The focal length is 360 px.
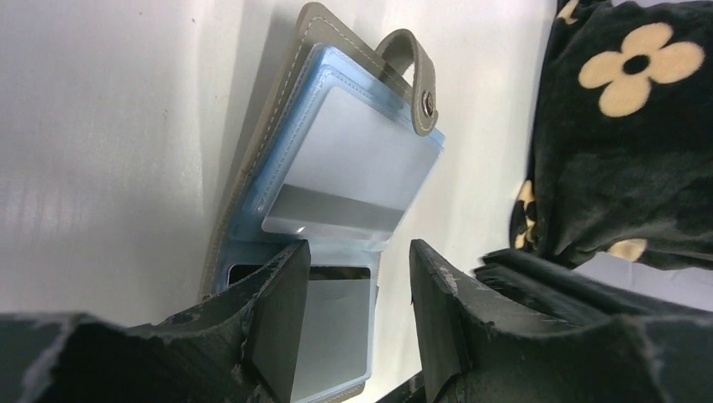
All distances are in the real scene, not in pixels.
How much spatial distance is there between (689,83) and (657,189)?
108 millimetres

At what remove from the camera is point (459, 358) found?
73 mm

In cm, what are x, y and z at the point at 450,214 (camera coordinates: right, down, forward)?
(6.8, 0.9, 28.0)

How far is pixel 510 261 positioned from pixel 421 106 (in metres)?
0.07

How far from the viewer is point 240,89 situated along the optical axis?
0.12 m

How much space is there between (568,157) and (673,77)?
0.12 metres

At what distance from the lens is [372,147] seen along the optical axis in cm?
14.0

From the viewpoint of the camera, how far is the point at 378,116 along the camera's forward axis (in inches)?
5.31

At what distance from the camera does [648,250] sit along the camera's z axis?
45.9 cm

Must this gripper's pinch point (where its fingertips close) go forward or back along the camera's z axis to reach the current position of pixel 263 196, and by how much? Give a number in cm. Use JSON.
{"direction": "back", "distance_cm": 3.6}

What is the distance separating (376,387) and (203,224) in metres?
0.16

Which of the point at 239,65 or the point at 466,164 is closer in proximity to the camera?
the point at 239,65

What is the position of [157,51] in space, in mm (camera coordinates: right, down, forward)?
(-55, -41, 97)

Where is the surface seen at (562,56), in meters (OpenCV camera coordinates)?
(0.244, -0.178, 0.439)

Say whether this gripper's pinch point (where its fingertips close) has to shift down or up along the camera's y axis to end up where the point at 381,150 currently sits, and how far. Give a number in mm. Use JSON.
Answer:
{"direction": "up", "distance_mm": 39}

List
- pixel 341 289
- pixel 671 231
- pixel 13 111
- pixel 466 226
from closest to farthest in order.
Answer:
pixel 13 111, pixel 341 289, pixel 466 226, pixel 671 231

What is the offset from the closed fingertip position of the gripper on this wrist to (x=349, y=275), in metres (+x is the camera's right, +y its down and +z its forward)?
(-0.004, 0.015, 0.016)

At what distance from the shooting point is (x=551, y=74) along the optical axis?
1.442 feet

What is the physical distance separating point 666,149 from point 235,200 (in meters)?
0.44

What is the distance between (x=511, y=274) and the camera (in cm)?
14.2

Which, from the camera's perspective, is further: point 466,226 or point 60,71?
point 466,226

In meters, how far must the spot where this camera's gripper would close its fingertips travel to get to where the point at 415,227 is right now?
0.09

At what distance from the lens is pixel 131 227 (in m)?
0.10

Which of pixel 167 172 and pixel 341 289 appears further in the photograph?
pixel 341 289

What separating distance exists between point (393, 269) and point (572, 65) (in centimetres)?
37.0

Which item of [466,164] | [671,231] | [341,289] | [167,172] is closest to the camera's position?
[167,172]

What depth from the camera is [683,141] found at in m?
0.36
